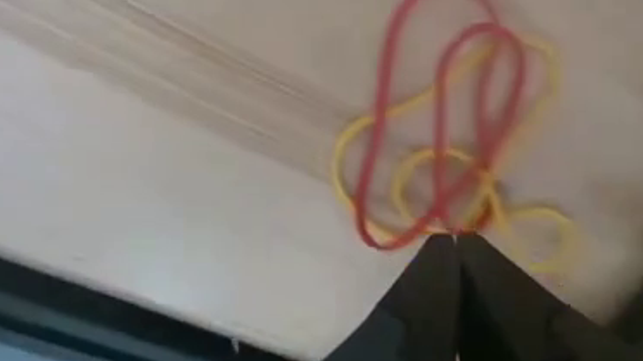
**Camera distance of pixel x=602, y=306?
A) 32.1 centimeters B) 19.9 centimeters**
B

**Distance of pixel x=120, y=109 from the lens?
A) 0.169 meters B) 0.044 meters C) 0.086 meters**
A

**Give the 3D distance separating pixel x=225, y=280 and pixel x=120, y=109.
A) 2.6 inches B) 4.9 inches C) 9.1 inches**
A

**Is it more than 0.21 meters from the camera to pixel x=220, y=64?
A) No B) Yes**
A

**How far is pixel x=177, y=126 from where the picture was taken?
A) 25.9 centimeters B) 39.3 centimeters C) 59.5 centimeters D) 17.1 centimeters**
D

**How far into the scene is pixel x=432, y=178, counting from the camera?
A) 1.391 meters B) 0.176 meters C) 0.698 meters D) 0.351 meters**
B

